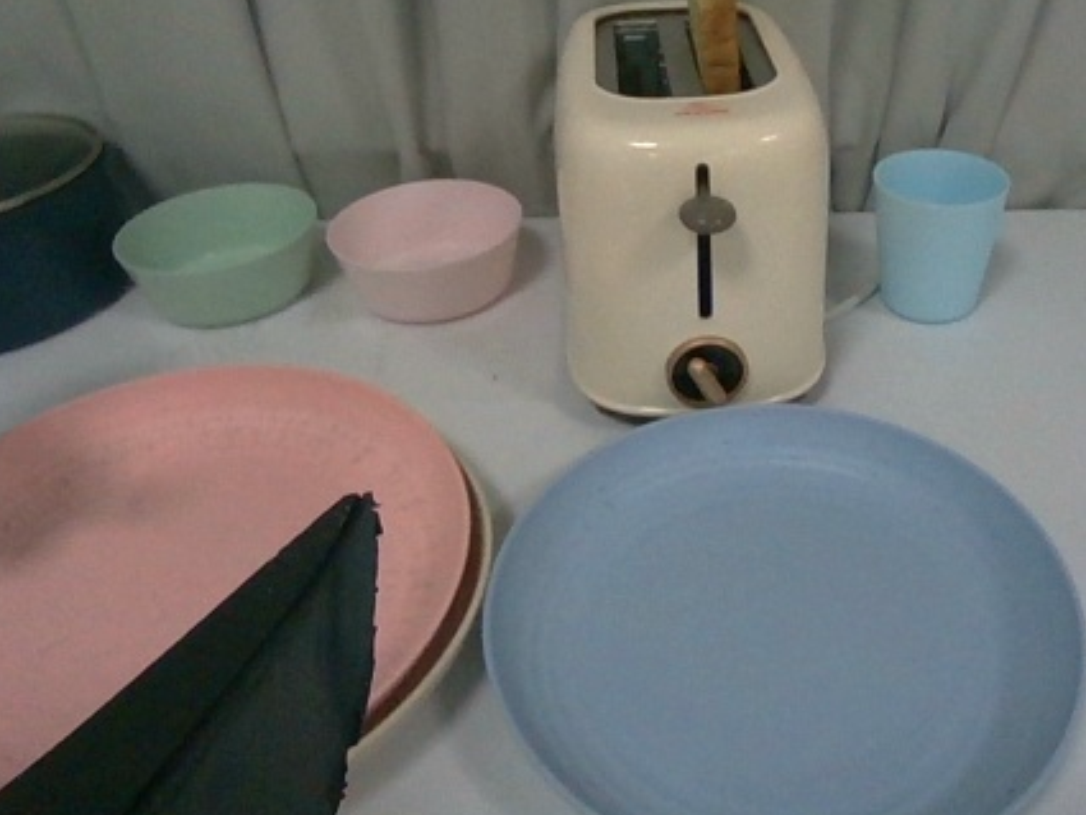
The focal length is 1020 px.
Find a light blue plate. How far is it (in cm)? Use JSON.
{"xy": [783, 637], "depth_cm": 40.0}
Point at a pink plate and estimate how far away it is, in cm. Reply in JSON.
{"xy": [6, 611], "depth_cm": 40.9}
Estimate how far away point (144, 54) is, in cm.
63.9
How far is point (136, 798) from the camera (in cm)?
6.3
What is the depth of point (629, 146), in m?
0.443
